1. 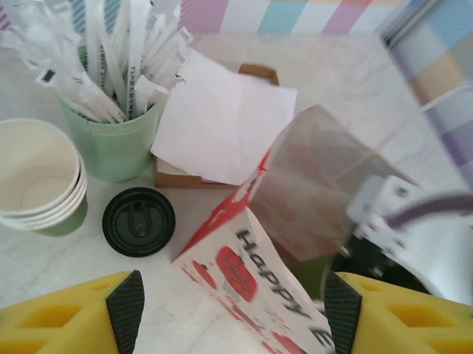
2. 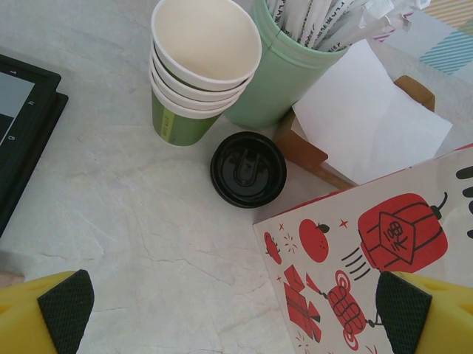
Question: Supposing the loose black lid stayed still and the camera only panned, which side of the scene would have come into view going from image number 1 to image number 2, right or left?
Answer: Left

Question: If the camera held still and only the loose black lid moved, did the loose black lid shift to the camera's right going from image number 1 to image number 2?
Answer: Yes

